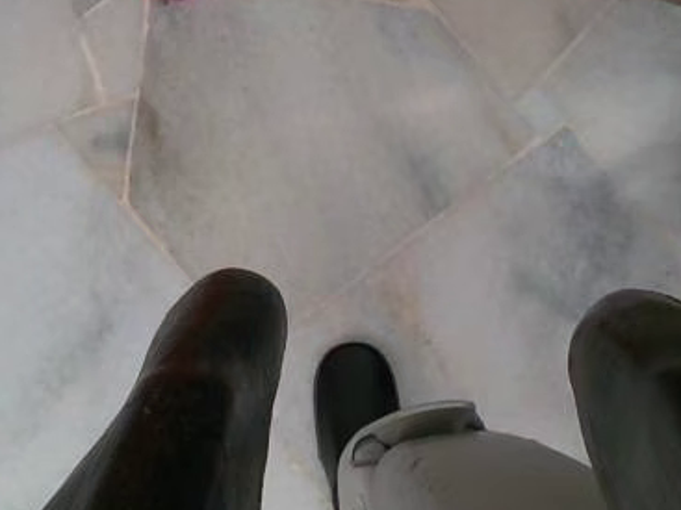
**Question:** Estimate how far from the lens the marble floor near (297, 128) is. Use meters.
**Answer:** 0.67 meters

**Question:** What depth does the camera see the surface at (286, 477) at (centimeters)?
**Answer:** 64 centimeters

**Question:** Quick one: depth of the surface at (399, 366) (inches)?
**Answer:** 26 inches

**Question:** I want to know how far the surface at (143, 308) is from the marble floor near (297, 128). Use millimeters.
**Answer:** 204 millimeters

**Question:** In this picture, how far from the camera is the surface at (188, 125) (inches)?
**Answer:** 26 inches

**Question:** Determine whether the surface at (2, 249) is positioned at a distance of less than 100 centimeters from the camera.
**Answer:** yep

